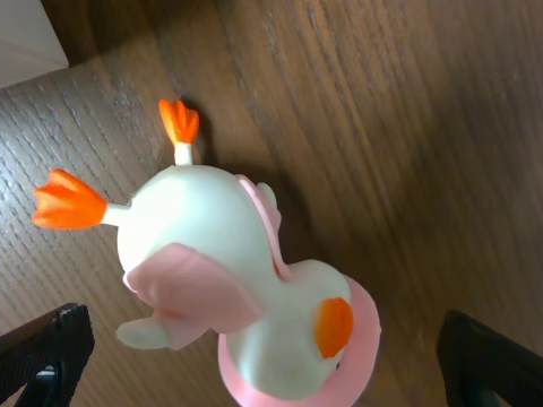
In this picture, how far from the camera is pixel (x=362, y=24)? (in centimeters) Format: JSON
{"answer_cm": 14.6}

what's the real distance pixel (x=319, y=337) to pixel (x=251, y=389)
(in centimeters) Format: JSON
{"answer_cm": 3.0}

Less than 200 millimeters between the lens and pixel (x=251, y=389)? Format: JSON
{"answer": true}

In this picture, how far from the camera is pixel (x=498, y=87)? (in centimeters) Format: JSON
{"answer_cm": 16.5}

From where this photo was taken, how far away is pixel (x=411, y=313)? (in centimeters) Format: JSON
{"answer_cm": 18.7}

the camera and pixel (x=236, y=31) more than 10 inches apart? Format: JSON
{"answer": false}

